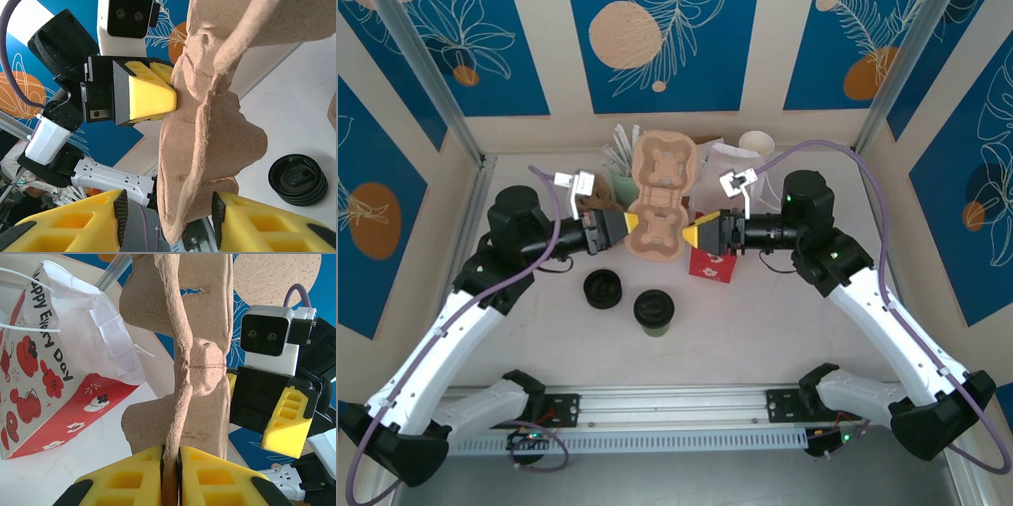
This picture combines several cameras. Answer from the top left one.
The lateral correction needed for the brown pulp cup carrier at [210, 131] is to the right.
